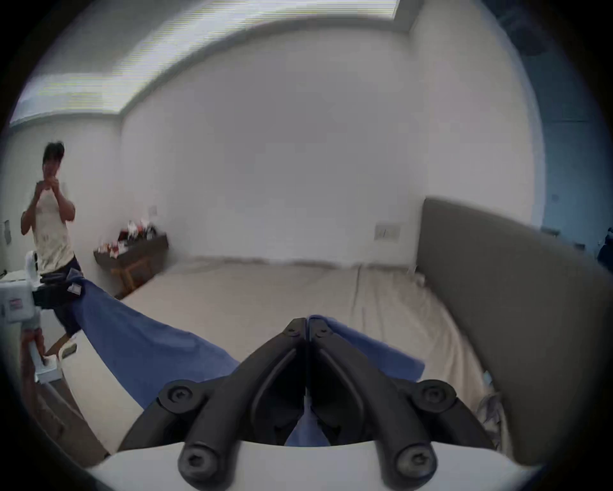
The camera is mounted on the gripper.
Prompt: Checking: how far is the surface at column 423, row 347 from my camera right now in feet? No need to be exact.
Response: 2 feet

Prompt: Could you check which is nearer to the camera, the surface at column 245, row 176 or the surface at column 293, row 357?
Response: the surface at column 293, row 357

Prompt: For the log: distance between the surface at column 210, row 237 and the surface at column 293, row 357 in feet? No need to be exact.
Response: 5 feet

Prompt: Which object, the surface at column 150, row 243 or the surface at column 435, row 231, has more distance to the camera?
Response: the surface at column 150, row 243

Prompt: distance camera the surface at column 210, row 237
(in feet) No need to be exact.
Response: 5 feet

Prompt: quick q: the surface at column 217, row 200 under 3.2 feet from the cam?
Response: no

